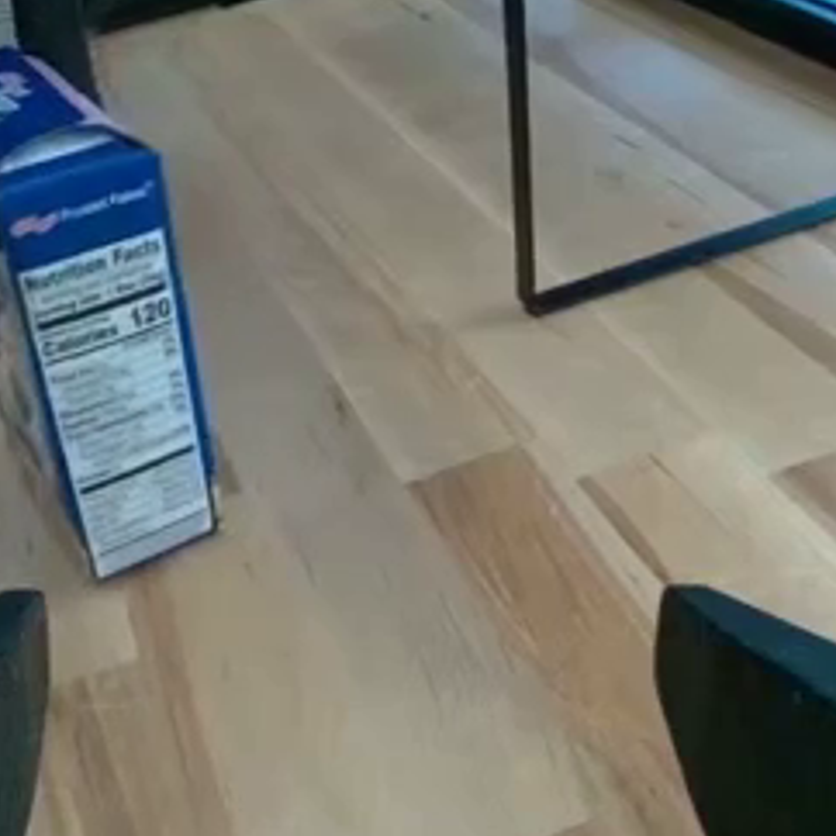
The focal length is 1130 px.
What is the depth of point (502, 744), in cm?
26.0
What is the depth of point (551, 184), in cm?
45.8
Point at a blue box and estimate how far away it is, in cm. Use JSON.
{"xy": [81, 288], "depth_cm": 26.3}
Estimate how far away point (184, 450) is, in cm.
30.1
